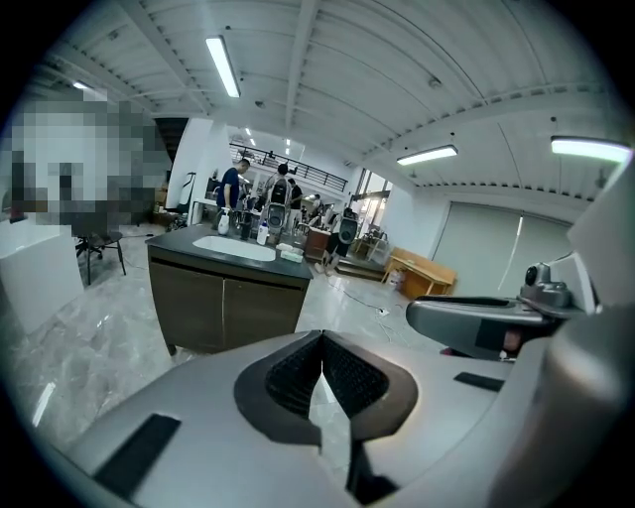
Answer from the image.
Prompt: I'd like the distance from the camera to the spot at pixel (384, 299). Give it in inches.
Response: Roughly 105.4in.

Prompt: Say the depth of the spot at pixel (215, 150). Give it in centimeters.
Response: Close to 247.0cm.

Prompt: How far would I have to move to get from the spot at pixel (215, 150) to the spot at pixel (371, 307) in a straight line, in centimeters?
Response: 440.5cm

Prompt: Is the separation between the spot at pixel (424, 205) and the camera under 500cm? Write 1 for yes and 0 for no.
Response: 1

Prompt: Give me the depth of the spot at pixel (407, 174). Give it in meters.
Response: It's 3.292m away.

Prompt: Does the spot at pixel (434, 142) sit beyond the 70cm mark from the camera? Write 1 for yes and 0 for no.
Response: 1

